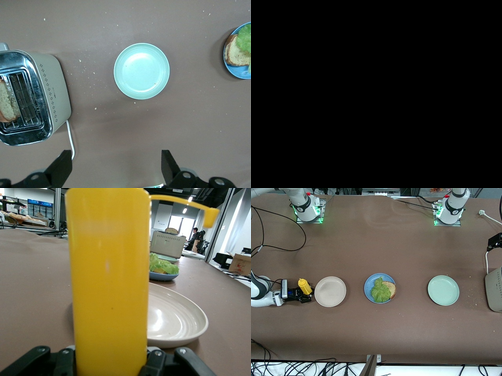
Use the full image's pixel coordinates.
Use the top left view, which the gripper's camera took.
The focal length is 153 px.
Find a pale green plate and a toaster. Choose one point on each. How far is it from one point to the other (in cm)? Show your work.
Pale green plate: at (141, 71), depth ≈ 55.9 cm
Toaster: at (55, 98), depth ≈ 44.6 cm
Offset across the image ≈ 28.3 cm
Depth offset = 55.9 - 44.6 = 11.3 cm
Straight-line distance = √(offset across the image² + depth offset²) = √(28.3² + 11.3²) = 30.5 cm
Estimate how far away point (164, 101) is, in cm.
59.0
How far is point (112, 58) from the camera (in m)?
0.551
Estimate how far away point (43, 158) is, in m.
0.621
